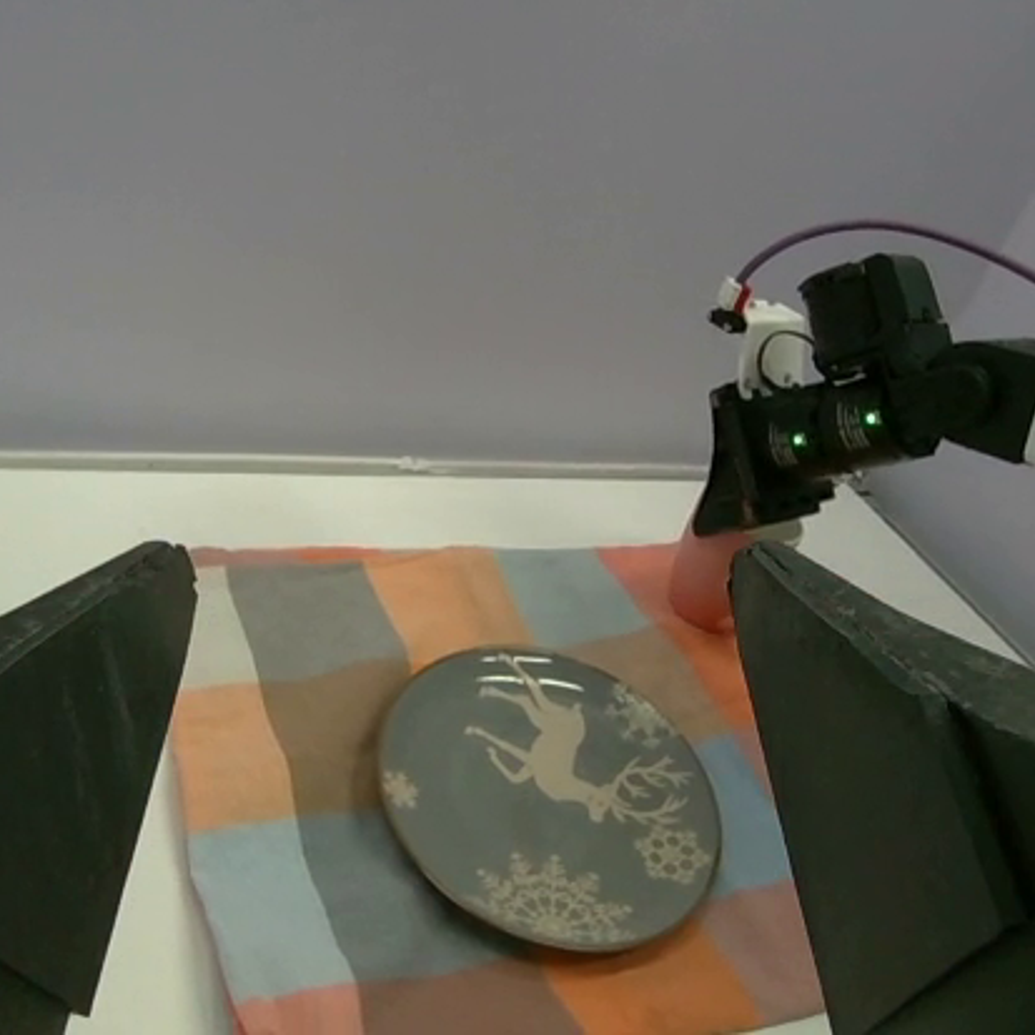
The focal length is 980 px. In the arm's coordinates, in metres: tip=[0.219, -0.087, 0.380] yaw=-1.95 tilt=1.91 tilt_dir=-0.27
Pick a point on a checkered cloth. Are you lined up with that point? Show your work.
Checkered cloth: pixel (334, 941)
Going straight down, the gripper lands: below the image
Gap right in the image ≈ 0.022 m
Gap up in the image ≈ 0.166 m
Image right, in the arm's axes = (cos(yaw), sin(yaw)) = (cos(-1.95), sin(-1.95)) = (-0.370, -0.929)
Image up, in the arm's axes = (-sin(yaw), cos(yaw)) = (0.929, -0.370)
Move = gap right × image right + gap up × image up = 0.022 × (-0.370, -0.929) + 0.166 × (0.929, -0.370) = (0.146, -0.082) m
Target = tip + move = (0.219, -0.087) + (0.146, -0.082) = (0.365, -0.169) m
Distance to move = √(0.146² + (-0.082)²) = 0.167 m
Lined up (within 0.02 m)? 0.167 ≥ 0.02, so no
